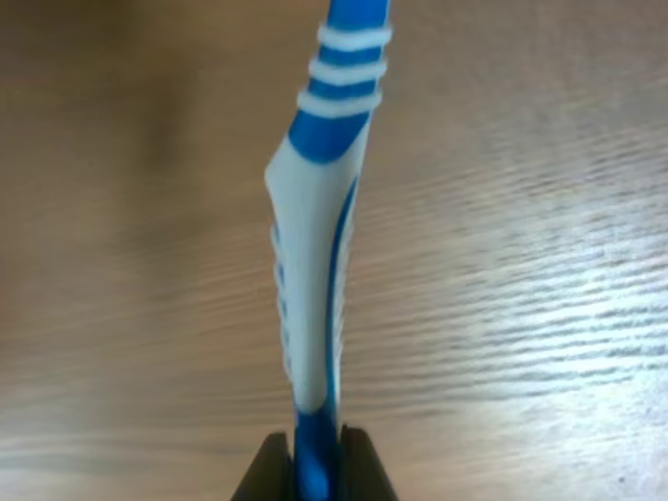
Which is at less depth: point (640, 121) or point (391, 426)? Answer in a sentence. Comparing point (640, 121) and point (391, 426), the smaller distance from the camera belongs to point (640, 121).
Less than 6 centimetres from the camera: is that where point (578, 107) is? no
Point (136, 475) is how far from point (640, 428)? Answer in a sentence. The real-world distance between point (640, 428) and point (136, 475) is approximately 18.5 centimetres.
